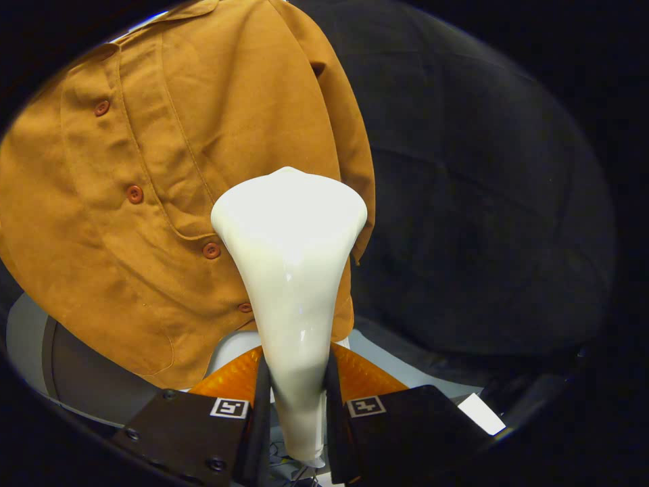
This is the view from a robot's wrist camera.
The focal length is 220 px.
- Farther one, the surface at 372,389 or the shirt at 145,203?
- The shirt at 145,203
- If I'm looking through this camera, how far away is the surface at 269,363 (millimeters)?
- 102 mm
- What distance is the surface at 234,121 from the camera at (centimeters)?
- 13.4 cm
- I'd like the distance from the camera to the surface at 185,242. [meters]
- 0.155 m
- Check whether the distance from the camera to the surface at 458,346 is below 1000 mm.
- Yes
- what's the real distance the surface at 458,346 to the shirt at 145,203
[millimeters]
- 854 mm
